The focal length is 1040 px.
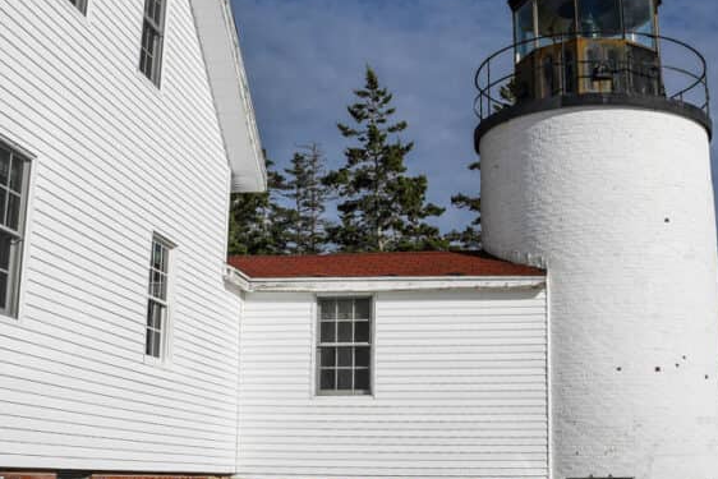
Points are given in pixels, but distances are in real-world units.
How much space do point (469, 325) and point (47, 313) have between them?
779cm

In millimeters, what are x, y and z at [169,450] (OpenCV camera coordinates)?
(-2564, 2850, 14346)

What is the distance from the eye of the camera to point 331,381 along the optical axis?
17.3 meters

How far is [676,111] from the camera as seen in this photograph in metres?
17.9

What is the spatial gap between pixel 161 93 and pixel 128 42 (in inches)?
44.5

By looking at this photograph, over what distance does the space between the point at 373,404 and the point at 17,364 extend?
296 inches

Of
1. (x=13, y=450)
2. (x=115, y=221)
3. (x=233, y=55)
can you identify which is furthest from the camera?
(x=233, y=55)

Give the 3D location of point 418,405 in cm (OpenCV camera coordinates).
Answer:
(96, 267, 1685)

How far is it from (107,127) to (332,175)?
31.7m

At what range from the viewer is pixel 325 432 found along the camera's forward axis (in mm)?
17002

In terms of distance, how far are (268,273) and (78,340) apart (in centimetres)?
635

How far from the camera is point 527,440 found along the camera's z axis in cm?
1662

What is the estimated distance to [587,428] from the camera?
54.6 feet

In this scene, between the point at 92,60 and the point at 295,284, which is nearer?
the point at 92,60

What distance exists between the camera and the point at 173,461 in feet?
47.5

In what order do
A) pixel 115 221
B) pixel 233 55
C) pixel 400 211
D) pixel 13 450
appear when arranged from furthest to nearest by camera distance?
1. pixel 400 211
2. pixel 233 55
3. pixel 115 221
4. pixel 13 450

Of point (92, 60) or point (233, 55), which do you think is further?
point (233, 55)

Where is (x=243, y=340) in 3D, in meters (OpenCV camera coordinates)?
(-1.93, 1.68, 17.58)

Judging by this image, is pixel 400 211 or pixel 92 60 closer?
pixel 92 60

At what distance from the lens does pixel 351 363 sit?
17.3 metres

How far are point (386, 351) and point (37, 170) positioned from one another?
7.66 metres

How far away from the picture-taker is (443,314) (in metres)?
17.0

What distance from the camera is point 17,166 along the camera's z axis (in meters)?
10.8
